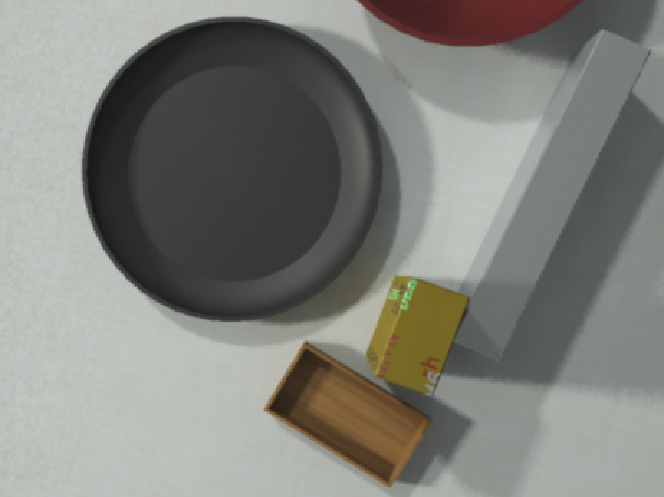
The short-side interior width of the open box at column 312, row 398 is 3 cm.
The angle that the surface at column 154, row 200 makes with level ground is 0°.
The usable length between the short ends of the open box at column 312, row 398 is 6 cm.
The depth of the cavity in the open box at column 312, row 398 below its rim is 1 cm.
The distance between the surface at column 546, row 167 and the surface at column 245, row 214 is 13 cm.
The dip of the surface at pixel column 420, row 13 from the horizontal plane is 42°.
